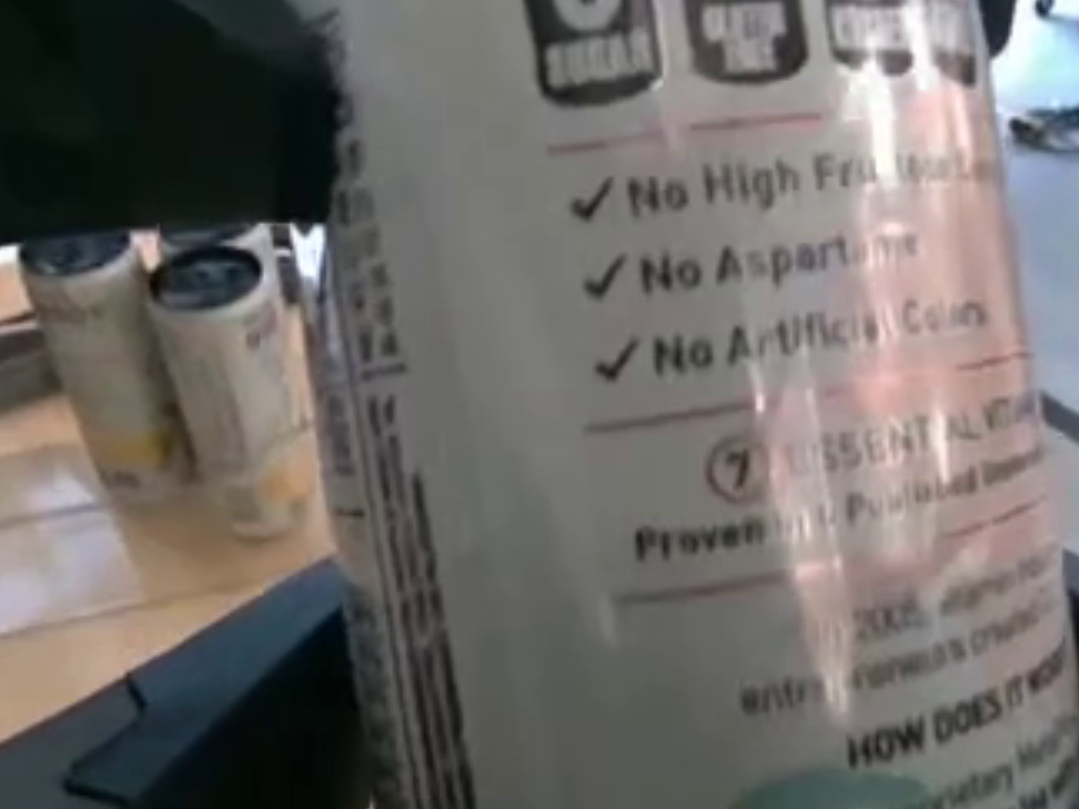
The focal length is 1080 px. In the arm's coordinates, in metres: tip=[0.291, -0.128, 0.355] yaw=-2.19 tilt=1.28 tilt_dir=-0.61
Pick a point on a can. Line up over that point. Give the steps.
Can: at (684, 397)
Where the gripper would land: (706, 578)
Offset right in the picture ~ -0.005 m
Offset up in the picture ~ -0.023 m (measured parallel to the ground, though from here the point appears above the landing spot)
Picture right, in the arm's axes = (cos(yaw), sin(yaw)) = (cos(-2.19), sin(-2.19)) = (-0.580, -0.814)
Picture up, in the arm's axes = (-sin(yaw), cos(yaw)) = (0.814, -0.580)
Move = offset right * picture right + offset up * picture up = -0.005 * (-0.580, -0.814) + (-0.023) * (0.814, -0.580) = (-0.016, 0.017) m
New position = tip + move = (0.291, -0.128) + (-0.016, 0.017) = (0.275, -0.111) m
Length of the move = sqrt((-0.016)**2 + 0.017**2) = 0.023 m
Lined up before moving (within 0.02 m)? 0.023 >= 0.02, so no
